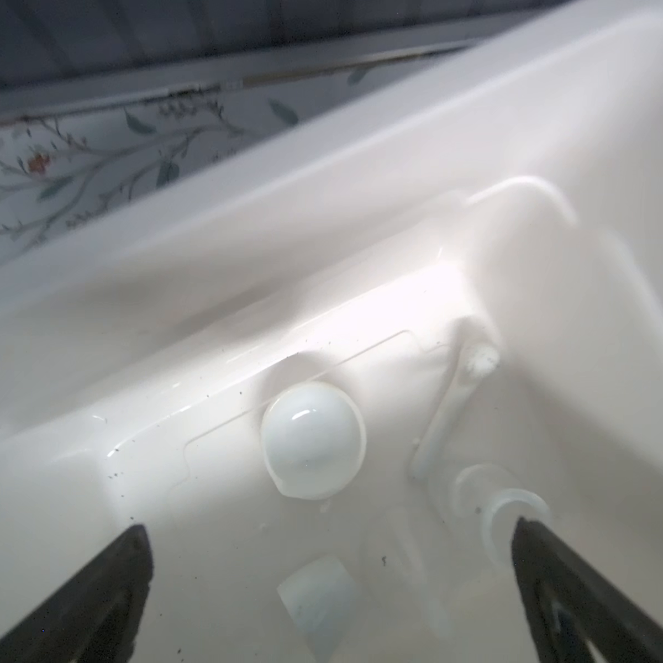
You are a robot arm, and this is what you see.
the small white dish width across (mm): 69
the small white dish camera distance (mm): 249
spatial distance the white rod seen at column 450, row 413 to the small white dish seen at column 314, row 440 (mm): 93
